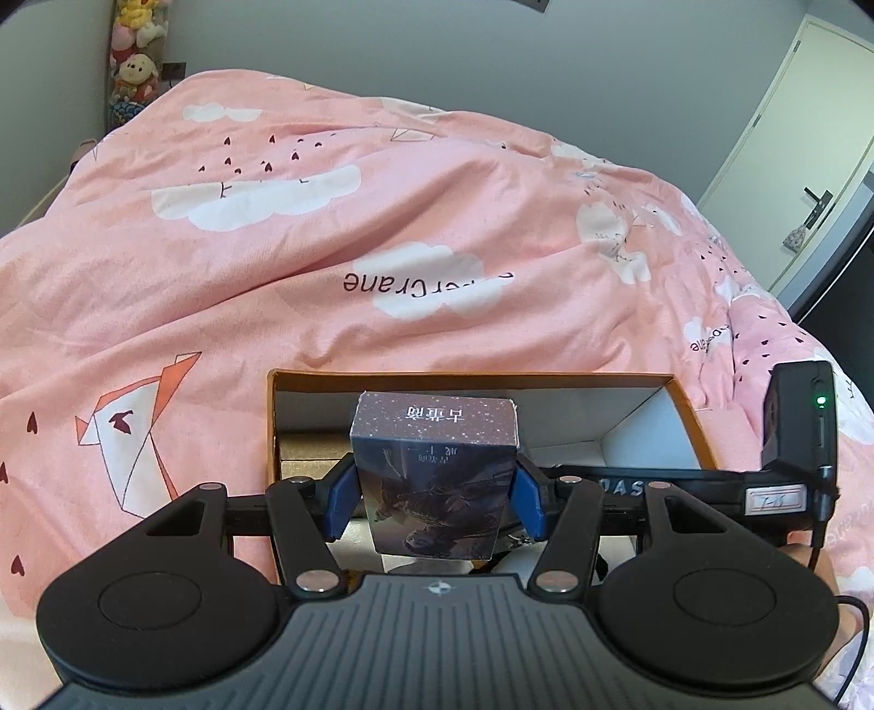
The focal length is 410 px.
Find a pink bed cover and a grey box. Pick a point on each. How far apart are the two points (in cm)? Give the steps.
Pink bed cover: pixel (262, 223), depth: about 32.7 cm
Grey box: pixel (435, 462), depth: about 11.9 cm
Gap across the image: about 22.2 cm
Depth gap = 32.7 - 11.9 = 20.8 cm
Straight-line distance = sqrt(gap across the image^2 + depth gap^2) = sqrt(22.2^2 + 20.8^2) = 30.4 cm
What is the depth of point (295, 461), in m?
0.215
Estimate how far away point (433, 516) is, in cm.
13.1
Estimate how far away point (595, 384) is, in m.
0.272
